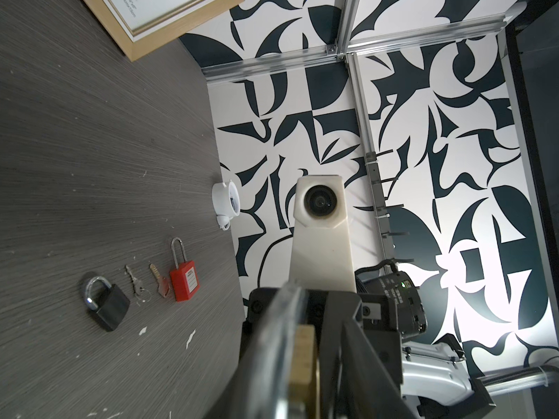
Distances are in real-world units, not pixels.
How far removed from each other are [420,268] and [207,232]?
622 millimetres

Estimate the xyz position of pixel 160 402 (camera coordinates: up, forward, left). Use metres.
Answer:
(-0.218, 0.313, 0.142)

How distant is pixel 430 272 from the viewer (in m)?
0.681

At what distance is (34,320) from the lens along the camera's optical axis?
20.3 cm

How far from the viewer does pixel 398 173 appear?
688 millimetres

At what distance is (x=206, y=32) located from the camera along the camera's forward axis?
597 millimetres

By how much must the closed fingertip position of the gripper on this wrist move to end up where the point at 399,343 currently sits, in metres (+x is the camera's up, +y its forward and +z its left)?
(-0.030, 0.044, -0.064)

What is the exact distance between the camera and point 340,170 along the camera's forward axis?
0.712 meters

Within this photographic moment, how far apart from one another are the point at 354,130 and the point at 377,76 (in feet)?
0.576

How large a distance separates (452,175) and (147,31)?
31.60 inches

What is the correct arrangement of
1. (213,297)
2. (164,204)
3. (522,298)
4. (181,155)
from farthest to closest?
(522,298)
(213,297)
(181,155)
(164,204)

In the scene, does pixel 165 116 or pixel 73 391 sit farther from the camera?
pixel 165 116

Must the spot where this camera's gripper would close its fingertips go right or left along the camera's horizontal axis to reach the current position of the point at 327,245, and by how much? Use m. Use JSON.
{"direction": "right", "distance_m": 0.023}

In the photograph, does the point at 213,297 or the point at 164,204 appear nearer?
the point at 164,204

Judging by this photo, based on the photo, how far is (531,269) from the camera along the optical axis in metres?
0.646

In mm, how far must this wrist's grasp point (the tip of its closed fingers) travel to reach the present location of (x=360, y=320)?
53

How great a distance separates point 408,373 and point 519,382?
0.712 metres

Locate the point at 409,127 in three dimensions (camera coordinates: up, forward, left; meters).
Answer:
(0.242, 0.683, -0.411)

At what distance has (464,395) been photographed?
0.298 metres

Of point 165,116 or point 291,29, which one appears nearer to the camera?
point 165,116

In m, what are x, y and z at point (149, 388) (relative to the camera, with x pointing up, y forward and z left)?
(-0.193, 0.300, 0.148)

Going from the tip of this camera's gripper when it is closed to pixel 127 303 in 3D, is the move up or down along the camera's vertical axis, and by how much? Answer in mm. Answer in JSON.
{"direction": "down", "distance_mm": 45}

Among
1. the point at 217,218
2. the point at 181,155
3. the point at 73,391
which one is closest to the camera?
the point at 73,391

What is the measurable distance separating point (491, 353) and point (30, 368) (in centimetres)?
100.2

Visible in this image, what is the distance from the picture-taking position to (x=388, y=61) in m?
0.688

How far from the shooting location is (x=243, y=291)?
2.463 feet

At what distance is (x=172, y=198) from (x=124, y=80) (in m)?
0.167
